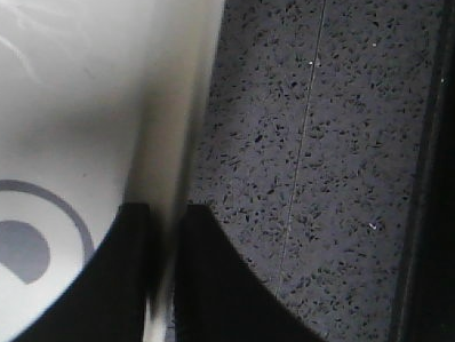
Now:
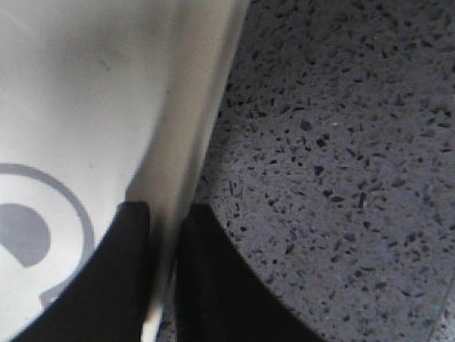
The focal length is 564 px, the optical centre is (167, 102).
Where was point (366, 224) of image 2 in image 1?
out of view
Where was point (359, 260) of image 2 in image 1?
[259, 23]
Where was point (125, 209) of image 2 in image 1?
on the gripper
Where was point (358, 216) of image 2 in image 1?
out of view
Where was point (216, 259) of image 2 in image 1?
on the gripper
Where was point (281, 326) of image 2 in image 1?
on the gripper
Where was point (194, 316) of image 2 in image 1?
on the gripper
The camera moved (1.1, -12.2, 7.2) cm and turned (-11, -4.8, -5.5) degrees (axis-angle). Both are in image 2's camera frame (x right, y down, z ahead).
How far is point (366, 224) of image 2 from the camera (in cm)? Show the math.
Match in image 1: out of view, so can't triangulate
Estimated depth ≈ 16.0 cm
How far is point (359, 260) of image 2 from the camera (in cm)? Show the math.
Match in image 1: (259, 23)
Lens distortion: small
Corrected for the turn = (259, 23) rotated by (11, 4.8, 5.5) degrees = (327, -82)
Disparity in y = -82 - 260 = -342 px
Pixels from centre = -82 - 102 = -184 px
Depth = (focal length * move down - pixels from centre * move ahead) / disparity = (564 * (-12.2) - (-184) * 7.2) / (-342) = (-6880.8 - (-1324.8)) / (-342) = -5556 / (-342) = 16.2 cm
